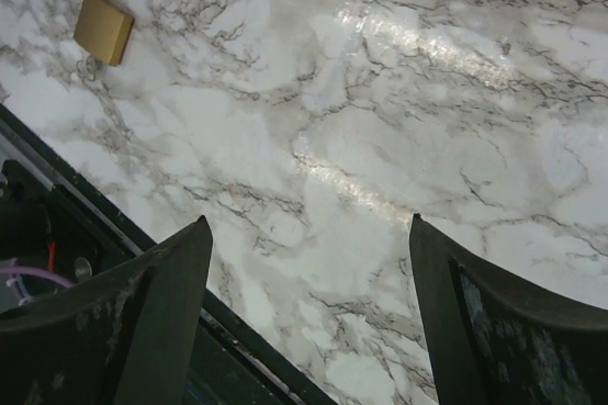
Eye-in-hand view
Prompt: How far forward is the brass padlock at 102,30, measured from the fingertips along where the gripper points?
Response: Roughly 29 cm.

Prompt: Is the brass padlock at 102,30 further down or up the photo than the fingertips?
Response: In the photo, the brass padlock at 102,30 appears further up.

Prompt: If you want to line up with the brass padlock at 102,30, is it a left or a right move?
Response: Left, that's it.

